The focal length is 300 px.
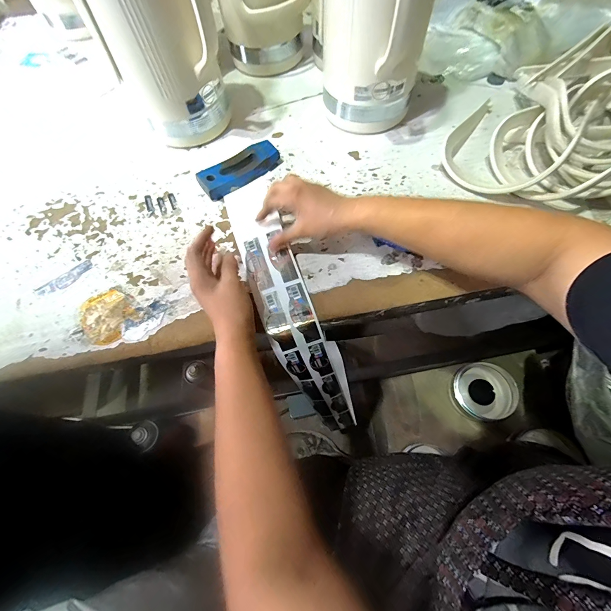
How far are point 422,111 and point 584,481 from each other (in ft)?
1.92

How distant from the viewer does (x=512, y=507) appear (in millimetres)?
255

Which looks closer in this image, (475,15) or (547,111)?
(547,111)

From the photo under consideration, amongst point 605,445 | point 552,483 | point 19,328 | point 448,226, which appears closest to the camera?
point 552,483

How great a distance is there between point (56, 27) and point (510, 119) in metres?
0.99

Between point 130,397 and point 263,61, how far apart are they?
98.9cm

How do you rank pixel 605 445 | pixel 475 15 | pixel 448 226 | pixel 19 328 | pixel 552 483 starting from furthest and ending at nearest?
1. pixel 475 15
2. pixel 605 445
3. pixel 19 328
4. pixel 448 226
5. pixel 552 483

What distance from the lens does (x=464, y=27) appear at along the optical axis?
0.59 m

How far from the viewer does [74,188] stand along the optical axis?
51.9 centimetres

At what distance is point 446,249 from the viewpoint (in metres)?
0.34

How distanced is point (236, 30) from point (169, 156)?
27.1 centimetres

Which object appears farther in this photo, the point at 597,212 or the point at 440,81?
the point at 440,81

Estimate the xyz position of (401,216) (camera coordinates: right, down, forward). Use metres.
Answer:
(0.110, -0.102, 0.348)

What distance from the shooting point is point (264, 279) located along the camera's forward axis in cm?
41.6

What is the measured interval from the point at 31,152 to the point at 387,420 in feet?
3.31

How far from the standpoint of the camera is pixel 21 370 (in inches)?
14.96

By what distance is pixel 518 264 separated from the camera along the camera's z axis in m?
0.31

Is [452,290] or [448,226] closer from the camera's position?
[448,226]

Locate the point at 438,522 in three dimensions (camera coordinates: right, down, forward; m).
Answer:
(0.160, 0.262, 0.366)

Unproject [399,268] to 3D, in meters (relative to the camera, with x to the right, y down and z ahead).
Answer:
(0.131, -0.052, 0.422)

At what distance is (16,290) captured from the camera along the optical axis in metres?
0.43

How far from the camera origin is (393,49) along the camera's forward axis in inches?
15.59

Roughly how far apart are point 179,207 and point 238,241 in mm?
135
